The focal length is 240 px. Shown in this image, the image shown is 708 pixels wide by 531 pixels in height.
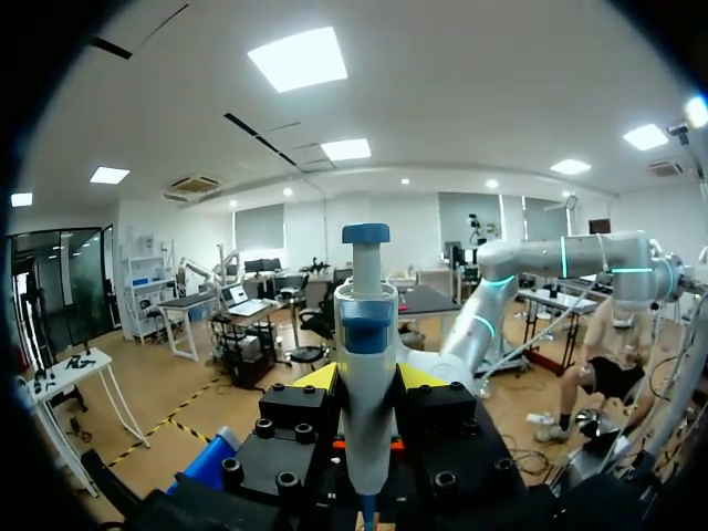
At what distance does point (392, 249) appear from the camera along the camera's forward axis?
5.320 meters

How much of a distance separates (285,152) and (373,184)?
215.0 cm

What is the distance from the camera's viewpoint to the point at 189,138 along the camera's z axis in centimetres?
165.7

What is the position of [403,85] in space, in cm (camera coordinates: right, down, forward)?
(31.1, -157.9, 144.8)

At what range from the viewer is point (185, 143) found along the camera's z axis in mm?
1704

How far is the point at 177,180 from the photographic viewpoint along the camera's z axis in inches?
103.42

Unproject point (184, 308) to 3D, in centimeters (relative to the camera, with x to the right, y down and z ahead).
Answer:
(-221.3, 38.4, 222.2)

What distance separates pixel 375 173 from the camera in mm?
3687

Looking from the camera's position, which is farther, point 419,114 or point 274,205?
point 274,205

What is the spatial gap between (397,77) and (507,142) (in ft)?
6.123

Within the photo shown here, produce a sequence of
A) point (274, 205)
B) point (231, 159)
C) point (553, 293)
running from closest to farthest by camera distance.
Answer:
point (553, 293)
point (231, 159)
point (274, 205)

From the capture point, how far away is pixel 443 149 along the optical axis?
2.869m

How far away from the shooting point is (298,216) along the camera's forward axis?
5.344 metres

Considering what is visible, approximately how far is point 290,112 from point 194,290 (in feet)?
14.330

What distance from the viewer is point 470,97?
150.5cm

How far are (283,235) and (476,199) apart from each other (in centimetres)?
477.7

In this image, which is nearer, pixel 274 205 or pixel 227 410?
pixel 227 410

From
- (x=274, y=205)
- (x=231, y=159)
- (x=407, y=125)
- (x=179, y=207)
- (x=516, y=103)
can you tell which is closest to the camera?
(x=516, y=103)

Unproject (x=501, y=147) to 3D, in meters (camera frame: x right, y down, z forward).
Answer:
(1.878, -1.782, 2.486)

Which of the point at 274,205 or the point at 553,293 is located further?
the point at 274,205

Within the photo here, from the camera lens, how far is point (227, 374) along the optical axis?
2128 millimetres

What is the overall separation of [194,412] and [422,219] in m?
5.386

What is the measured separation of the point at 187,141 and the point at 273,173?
1.830 metres
